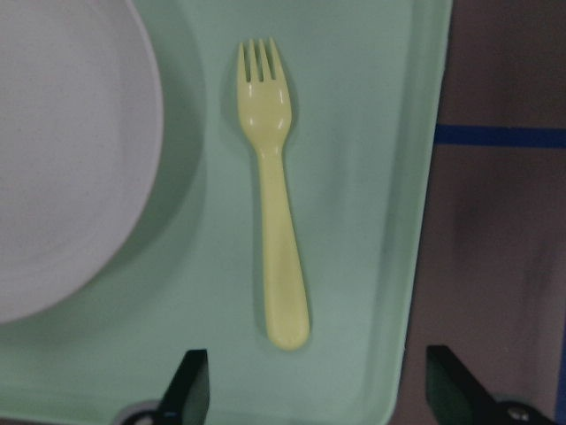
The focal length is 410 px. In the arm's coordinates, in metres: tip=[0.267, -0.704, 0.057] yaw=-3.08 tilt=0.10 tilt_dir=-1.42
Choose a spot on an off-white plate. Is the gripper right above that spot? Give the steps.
Off-white plate: pixel (81, 110)
Where the gripper would land: (309, 325)
Error right in the image ≈ -0.114 m
Error up in the image ≈ 0.113 m
Image right, in the arm's axes = (cos(yaw), sin(yaw)) = (cos(-3.08), sin(-3.08)) = (-0.998, -0.062)
Image up, in the arm's axes = (-sin(yaw), cos(yaw)) = (0.062, -0.998)
Move = error right * image right + error up * image up = -0.114 * (-0.998, -0.062) + 0.113 * (0.062, -0.998) = (0.121, -0.106) m
Target = tip + move = (0.267, -0.704) + (0.121, -0.106) = (0.388, -0.810) m
Distance to move = sqrt(0.121^2 + (-0.106)^2) = 0.161 m
Lined up (within 0.02 m)? 0.161 >= 0.02, so no
